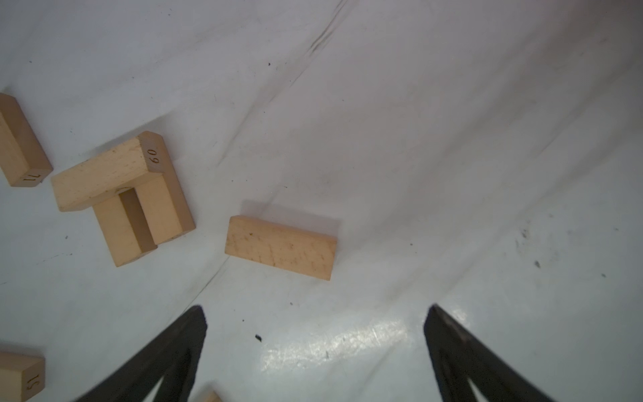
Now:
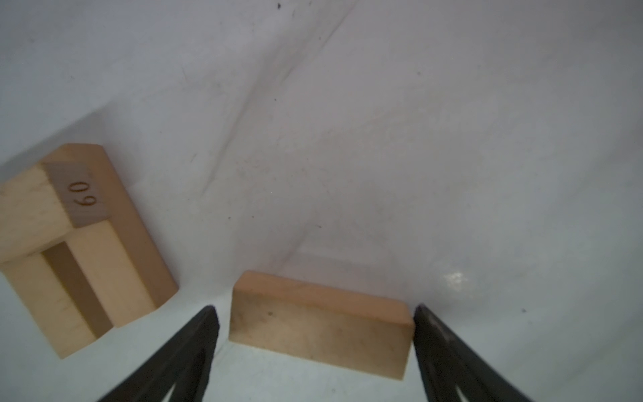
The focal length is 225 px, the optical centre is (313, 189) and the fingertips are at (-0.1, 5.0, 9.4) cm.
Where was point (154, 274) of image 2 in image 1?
[183, 212]
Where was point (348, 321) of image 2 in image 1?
[297, 238]
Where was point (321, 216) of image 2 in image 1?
[287, 180]
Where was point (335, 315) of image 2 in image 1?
[289, 235]
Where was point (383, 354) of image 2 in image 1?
[318, 262]
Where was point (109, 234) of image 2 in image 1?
[161, 183]
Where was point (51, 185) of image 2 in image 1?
[140, 147]
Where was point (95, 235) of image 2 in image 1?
[153, 183]
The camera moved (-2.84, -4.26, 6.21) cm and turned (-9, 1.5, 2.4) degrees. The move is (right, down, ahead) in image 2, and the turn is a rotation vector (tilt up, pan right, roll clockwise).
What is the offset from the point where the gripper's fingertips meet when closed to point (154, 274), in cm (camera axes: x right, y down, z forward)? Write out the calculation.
Same point in image 1: (183, 212)
Lens distortion: small
Corrected for the turn = (183, 212) rotated by (9, -1.5, -2.4) degrees = (176, 182)
Shift in y = 182 - 274 = -92 px
Pixels from centre = 182 - 189 = -7 px
Depth = (focal length * move down - pixels from centre * move ahead) / shift = (225 * (-4.26) - (-7) * 6.21) / (-92) = (-958.5 - (-43.47)) / (-92) = -915.03 / (-92) = 9.9 cm
Right of the camera: about -7.0 cm
Down from the camera: about 3.5 cm
Offset = (right, down, depth) - fingertips = (-7.0, 3.5, 9.9) - (-0.1, 5.0, 9.4) = (-6.9, -1.5, 0.5) cm
Between the fingers? no
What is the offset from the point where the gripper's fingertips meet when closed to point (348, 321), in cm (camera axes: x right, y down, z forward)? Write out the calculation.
Same point in image 1: (297, 238)
Lens distortion: small
Corrected for the turn = (297, 238) rotated by (9, -1.5, -2.4) degrees = (293, 203)
Shift in y = 203 - 321 = -118 px
Pixels from centre = 203 - 189 = 14 px
Depth = (focal length * move down - pixels from centre * move ahead) / shift = (225 * (-4.26) - 14 * 6.21) / (-118) = (-958.5 - 86.94) / (-118) = -1045.44 / (-118) = 8.9 cm
Right of the camera: about 1.4 cm
Down from the camera: about 4.8 cm
Offset = (right, down, depth) - fingertips = (1.4, 4.8, 8.9) - (-0.1, 5.0, 9.4) = (1.5, -0.2, -0.5) cm
Between the fingers? yes
